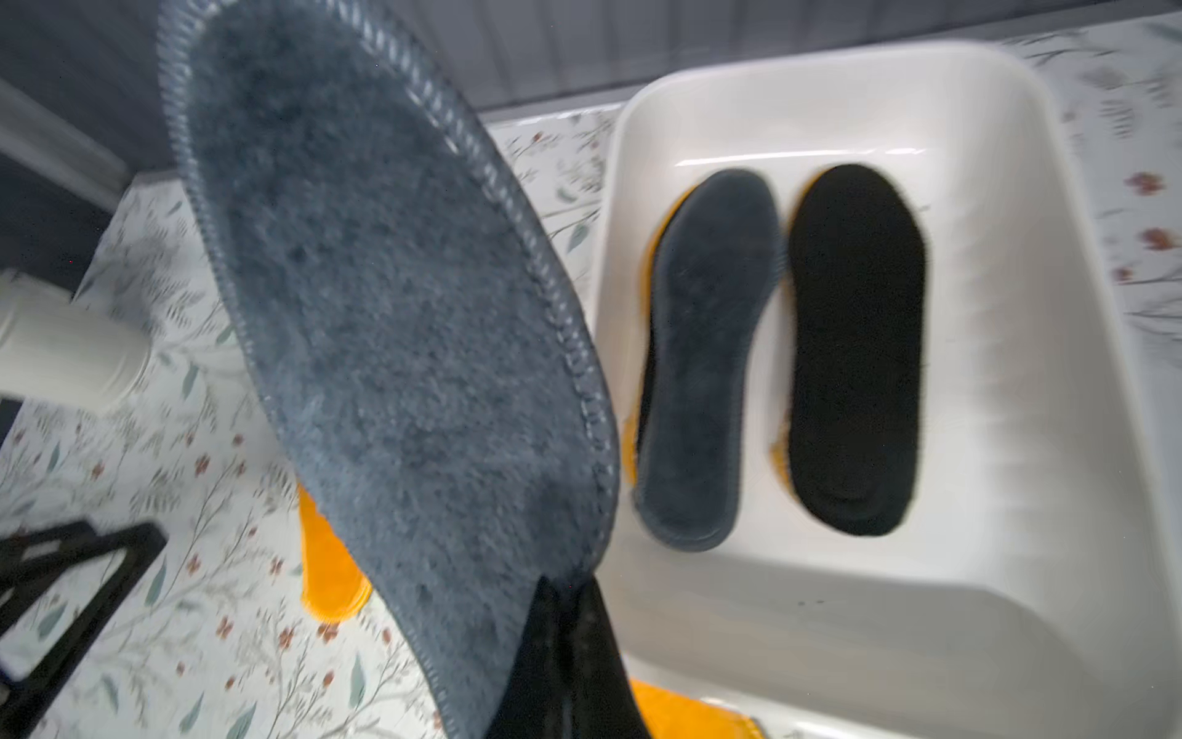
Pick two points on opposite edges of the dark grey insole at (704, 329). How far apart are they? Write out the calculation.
Physical size ≈ 25.8 cm
Endpoints: (665, 543), (735, 169)
Size in pixels = √((735 - 665)² + (543 - 169)²) = 380 px
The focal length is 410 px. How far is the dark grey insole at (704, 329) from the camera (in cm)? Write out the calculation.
Depth = focal length × physical size / size in pixels = 410 × 25.8 / 380 = 27.8 cm
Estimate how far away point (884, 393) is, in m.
0.233
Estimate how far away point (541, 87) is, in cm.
43.0
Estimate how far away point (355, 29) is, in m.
0.065
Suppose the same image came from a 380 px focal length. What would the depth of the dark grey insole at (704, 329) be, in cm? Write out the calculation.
Depth = focal length × physical size / size in pixels = 380 × 25.8 / 380 = 25.8 cm
